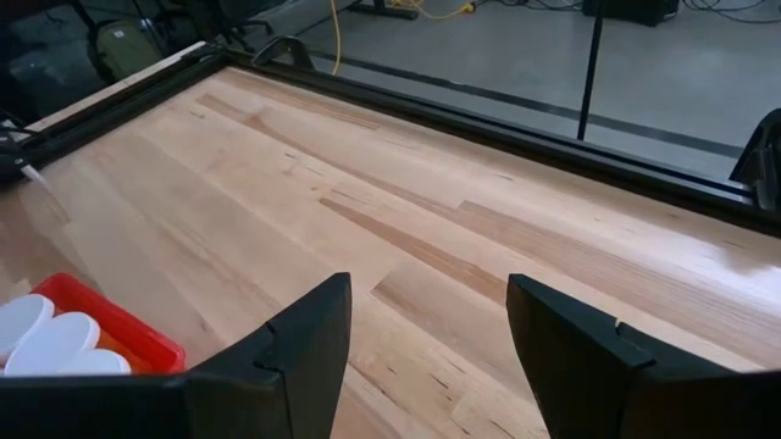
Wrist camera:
In the picture from the camera on the wrist, what's the up/down difference between the white cap at pixel (28, 311) and the gripper's direction line in inches? Round it. Number only. Use signs: + is up. -> -3
Distance, please: fingertips to the black frame rail. In inches, please. Round it. Number only. -> 10
Exercise: find the lateral displacement from the fingertips to the white cap at pixel (28, 311). In inches, please. Round it. Number only. Positive means right. -> -9
The white cap at pixel (28, 311): how far in front of the fingers, along the direction the hand points in inches? Round it. Number only. -> 4
